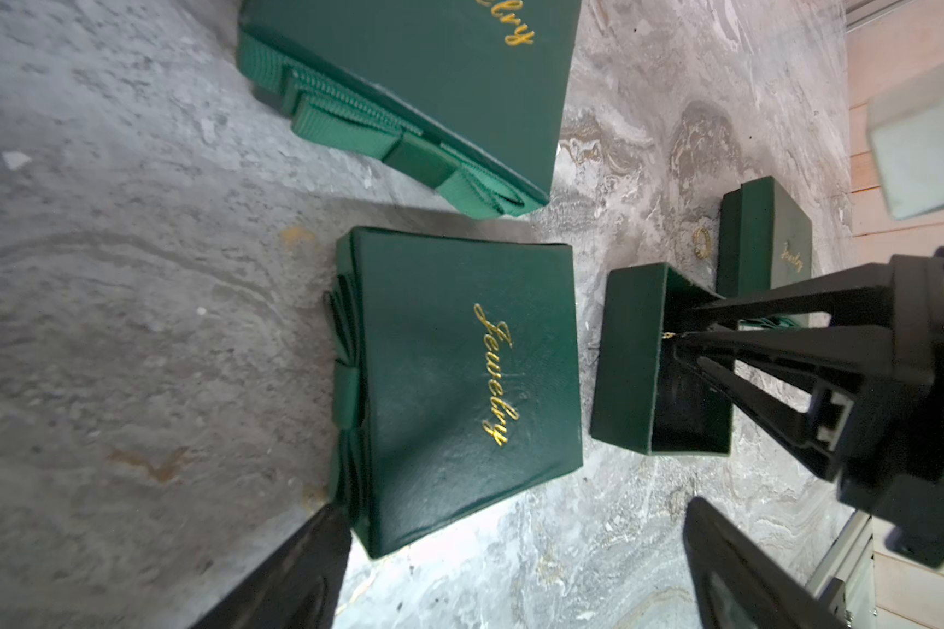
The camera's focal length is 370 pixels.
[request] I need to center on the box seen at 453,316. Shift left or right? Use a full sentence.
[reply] To center on the box seen at 453,316, the arm must translate left.
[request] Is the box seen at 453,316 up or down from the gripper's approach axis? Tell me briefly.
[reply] You'd move up.
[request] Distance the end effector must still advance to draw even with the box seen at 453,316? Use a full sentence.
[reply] Moving straight along its axis, the tool tip reaches the level of the box seen at 453,316 after 3.7 cm.
